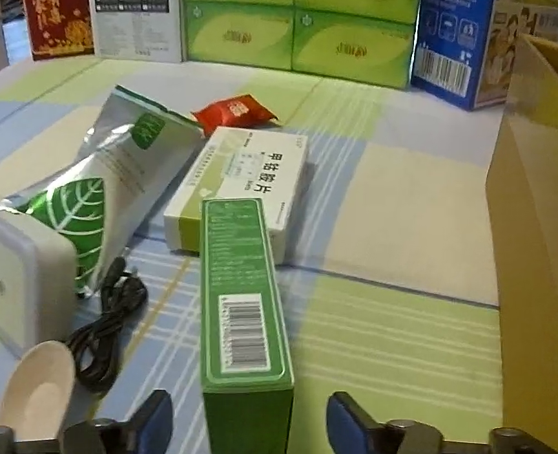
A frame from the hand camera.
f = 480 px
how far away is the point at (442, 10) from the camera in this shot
approx. 467 mm
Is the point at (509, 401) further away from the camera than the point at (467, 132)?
no
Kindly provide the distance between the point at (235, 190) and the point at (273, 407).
approx. 165 mm
